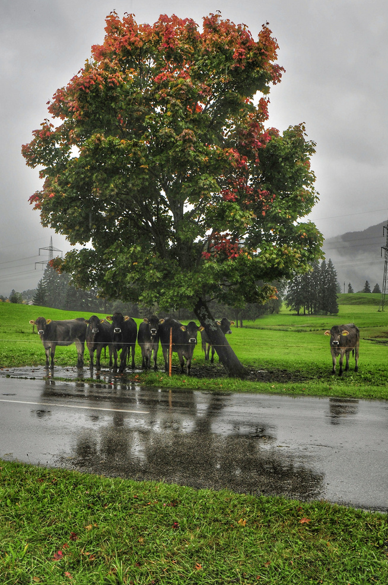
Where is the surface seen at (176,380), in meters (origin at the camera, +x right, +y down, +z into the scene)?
(-0.60, 3.03, 13.11)

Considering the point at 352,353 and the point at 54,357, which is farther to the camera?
the point at 54,357

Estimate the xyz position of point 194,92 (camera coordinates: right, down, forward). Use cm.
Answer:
(1, -610, 1191)

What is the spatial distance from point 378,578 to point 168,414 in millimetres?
5844

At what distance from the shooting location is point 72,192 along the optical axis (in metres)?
12.9

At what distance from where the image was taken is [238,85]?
1344 cm

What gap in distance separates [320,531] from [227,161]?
10.9 metres

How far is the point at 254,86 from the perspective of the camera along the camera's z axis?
13.5 metres

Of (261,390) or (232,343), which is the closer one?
(261,390)

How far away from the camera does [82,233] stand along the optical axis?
1430 centimetres

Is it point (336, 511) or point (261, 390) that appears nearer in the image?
point (336, 511)

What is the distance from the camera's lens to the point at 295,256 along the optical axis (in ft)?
41.7

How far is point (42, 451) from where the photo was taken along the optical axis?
19.4ft

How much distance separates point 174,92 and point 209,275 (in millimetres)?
5645

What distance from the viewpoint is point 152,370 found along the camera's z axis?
15700mm

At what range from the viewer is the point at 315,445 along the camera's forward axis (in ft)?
21.1

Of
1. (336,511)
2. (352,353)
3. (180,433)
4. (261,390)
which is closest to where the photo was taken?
(336,511)

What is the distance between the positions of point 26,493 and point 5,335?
2005cm

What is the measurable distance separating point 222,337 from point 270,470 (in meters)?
10.4

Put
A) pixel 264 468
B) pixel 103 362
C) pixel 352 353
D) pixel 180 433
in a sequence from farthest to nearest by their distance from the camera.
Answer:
pixel 103 362 → pixel 352 353 → pixel 180 433 → pixel 264 468

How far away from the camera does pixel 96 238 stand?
1496 cm

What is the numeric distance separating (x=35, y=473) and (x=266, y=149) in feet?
43.2

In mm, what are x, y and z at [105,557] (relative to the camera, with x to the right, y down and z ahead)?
(-740, 2208, 3158)
